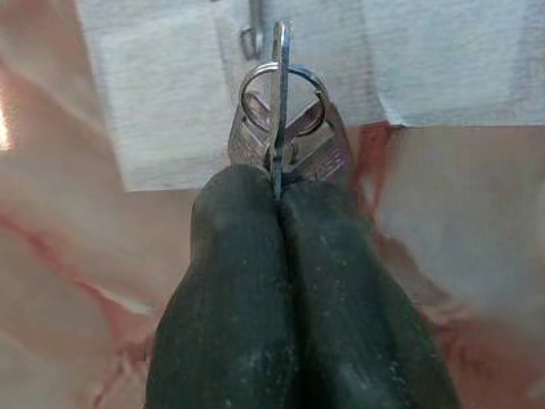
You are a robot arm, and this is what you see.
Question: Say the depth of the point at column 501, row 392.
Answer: 0.145m.

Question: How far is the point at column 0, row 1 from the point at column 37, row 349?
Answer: 0.113m.

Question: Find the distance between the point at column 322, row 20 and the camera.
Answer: 0.111m.

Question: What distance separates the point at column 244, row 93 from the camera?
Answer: 0.118m.

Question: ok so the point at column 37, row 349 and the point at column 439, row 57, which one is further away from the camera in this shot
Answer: The point at column 37, row 349.

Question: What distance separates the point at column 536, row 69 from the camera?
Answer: 0.108m.

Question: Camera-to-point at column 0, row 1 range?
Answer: 0.123m.

